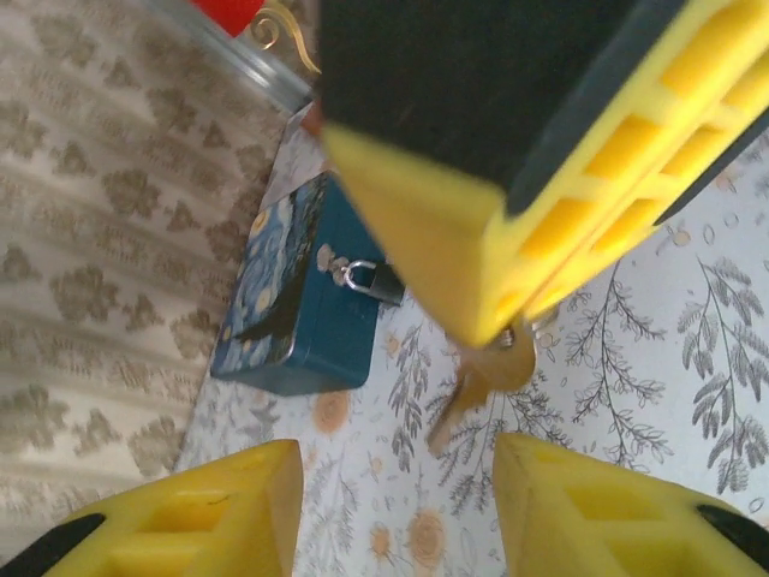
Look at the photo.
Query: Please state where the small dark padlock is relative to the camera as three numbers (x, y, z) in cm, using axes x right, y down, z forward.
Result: [-0.2, -0.1, 37.4]
